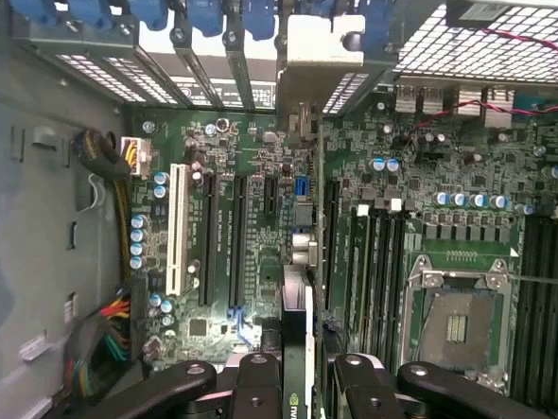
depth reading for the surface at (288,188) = 26 cm
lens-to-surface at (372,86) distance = 18 cm
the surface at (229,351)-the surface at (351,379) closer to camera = the surface at (351,379)
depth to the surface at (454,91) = 23 cm
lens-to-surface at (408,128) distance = 25 cm
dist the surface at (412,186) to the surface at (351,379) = 19 cm
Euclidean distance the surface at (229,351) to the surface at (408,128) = 20 cm
